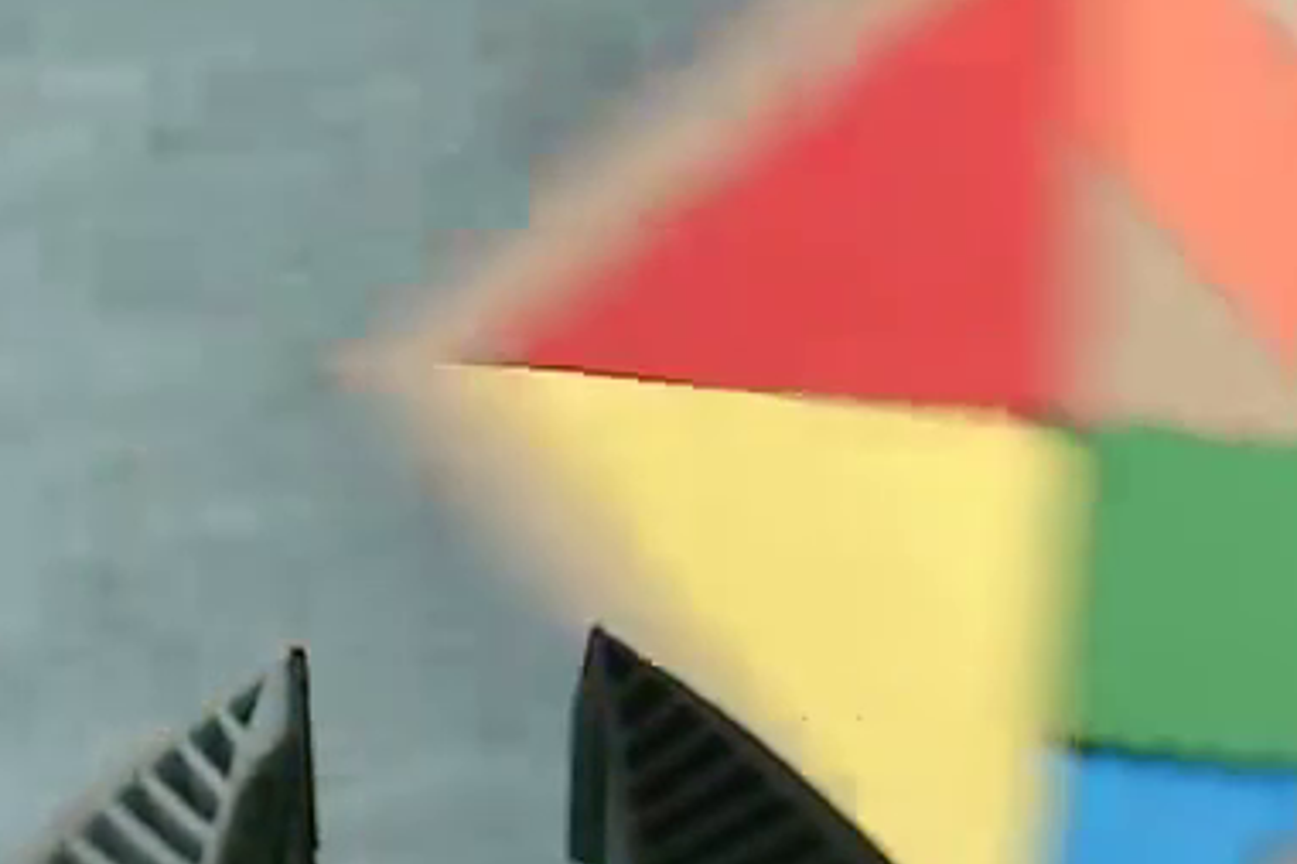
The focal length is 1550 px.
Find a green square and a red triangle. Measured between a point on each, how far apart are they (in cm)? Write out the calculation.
Green square: pixel (1237, 554), depth ~ 17.1 cm
Red triangle: pixel (865, 261), depth ~ 17.4 cm
Gap across the image ~ 5.2 cm
Depth gap = 17.4 - 17.1 = 0.3 cm
Straight-line distance = sqrt(gap across the image**2 + depth gap**2) = sqrt(5.2**2 + 0.3**2) = 5.2 cm
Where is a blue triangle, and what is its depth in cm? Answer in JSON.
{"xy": [1169, 834], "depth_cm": 17.2}
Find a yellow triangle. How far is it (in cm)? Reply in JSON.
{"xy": [851, 568], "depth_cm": 17.1}
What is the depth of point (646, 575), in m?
0.172
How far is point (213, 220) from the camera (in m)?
0.187
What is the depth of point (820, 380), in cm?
17.2
